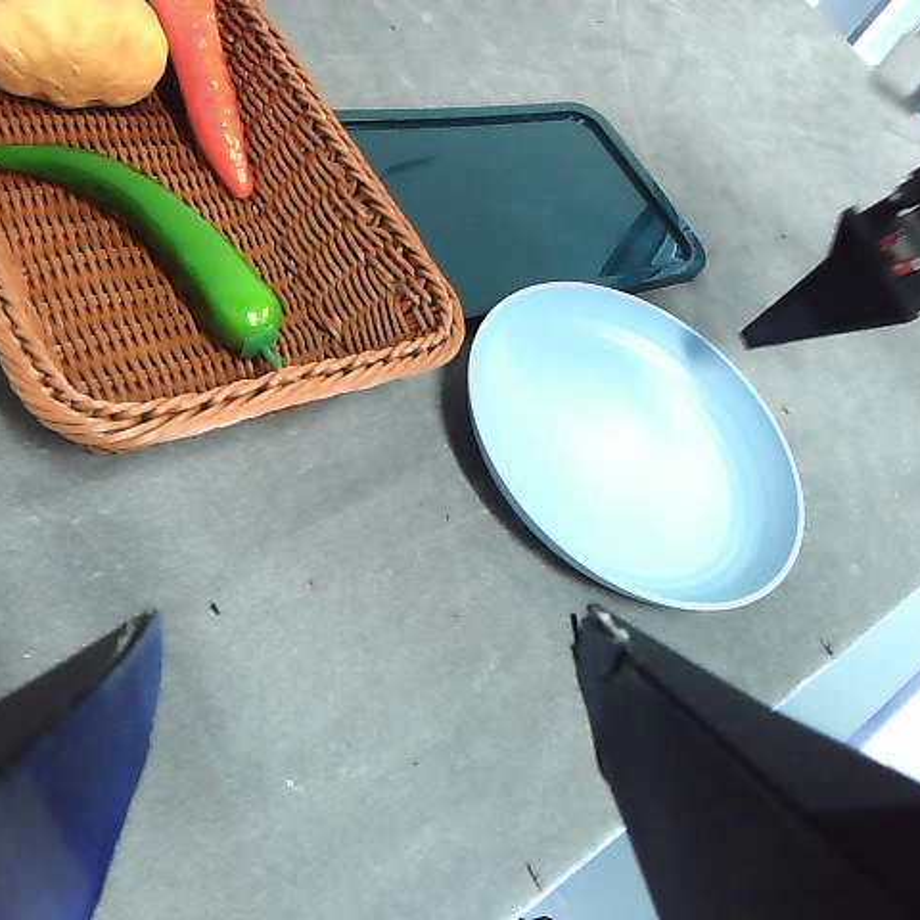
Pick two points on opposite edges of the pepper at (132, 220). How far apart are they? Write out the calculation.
True span: about 14.1 cm
Edges: (30, 144), (281, 330)
Span in the image = sqrt((281 - 30)^2 + (330 - 144)^2) = 312 px
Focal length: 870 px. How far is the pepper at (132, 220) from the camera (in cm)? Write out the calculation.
Depth = focal length * true span / span in the image = 870 * 14.1 / 312 = 39.3 cm
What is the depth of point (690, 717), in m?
0.10
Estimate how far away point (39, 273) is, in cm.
37.7
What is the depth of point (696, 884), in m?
0.10
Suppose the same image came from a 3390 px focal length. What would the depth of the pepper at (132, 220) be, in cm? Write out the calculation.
Depth = focal length * true span / span in the image = 3390 * 14.1 / 312 = 153.2 cm
